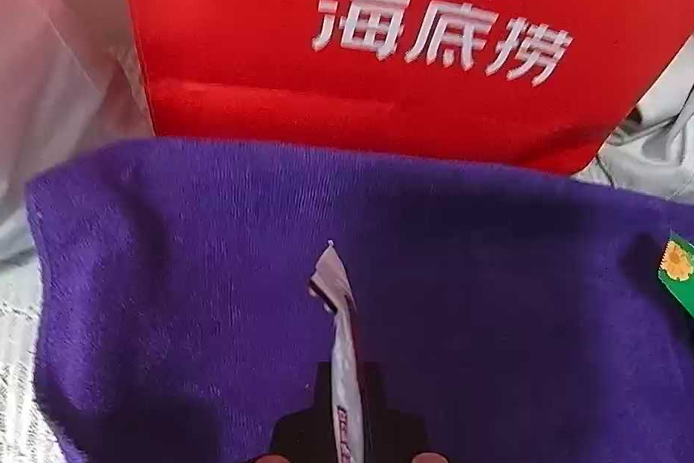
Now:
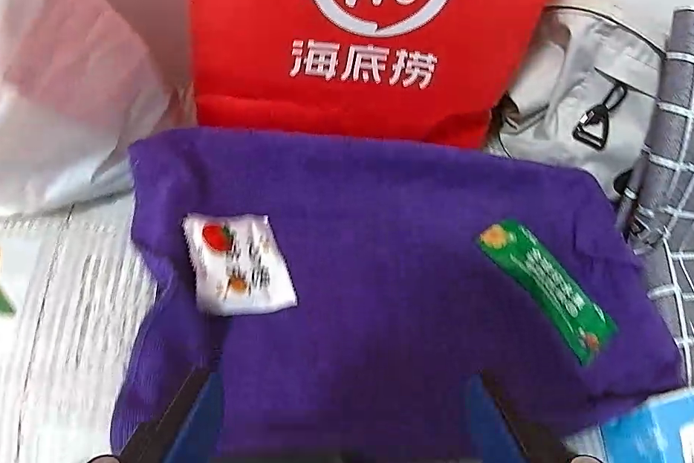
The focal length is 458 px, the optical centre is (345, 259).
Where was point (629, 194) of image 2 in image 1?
out of view
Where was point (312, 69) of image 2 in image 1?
[354, 39]
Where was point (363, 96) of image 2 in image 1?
[436, 90]
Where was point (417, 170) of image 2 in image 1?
[510, 212]
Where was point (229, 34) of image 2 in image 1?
out of view
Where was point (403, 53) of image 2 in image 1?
[519, 24]
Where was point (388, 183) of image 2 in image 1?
[466, 232]
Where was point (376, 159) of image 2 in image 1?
[451, 195]
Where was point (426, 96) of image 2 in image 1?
[538, 98]
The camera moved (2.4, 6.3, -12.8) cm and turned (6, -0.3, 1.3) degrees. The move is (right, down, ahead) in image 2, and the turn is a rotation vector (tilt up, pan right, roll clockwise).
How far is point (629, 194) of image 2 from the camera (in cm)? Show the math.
Same point in image 1: out of view, so can't triangulate
Depth: about 33.8 cm
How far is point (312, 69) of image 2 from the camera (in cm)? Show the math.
Same point in image 1: (354, 39)
Lens distortion: too large to triangulate
Depth: about 28.1 cm
